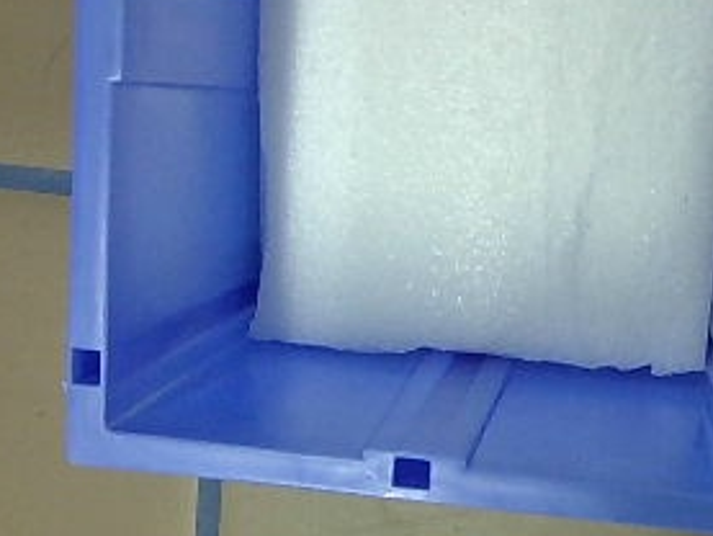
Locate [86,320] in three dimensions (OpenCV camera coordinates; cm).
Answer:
(-7.4, 1.5, 34.5)

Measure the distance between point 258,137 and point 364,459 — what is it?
15.1 centimetres

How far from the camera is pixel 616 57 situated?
0.41m

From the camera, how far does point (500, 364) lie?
426 mm

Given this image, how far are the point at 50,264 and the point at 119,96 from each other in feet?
0.56

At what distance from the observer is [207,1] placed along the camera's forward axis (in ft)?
1.28

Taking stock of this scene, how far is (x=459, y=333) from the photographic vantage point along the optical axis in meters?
0.43

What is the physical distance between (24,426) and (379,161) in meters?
0.19

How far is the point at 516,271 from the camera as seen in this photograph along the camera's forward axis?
0.42 metres

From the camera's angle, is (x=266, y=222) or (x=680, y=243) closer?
(x=680, y=243)

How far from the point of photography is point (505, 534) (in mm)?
470

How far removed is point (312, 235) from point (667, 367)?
0.447ft

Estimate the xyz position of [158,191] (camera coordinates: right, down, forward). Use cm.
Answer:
(-5.9, -2.3, 37.0)

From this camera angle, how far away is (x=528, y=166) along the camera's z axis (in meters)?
0.42

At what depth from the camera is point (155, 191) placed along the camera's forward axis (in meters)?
0.37

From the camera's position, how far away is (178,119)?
37.9 centimetres

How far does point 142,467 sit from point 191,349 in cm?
6.4

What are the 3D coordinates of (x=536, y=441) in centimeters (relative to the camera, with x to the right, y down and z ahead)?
(5.4, 5.2, 35.3)

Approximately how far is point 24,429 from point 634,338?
0.25 metres
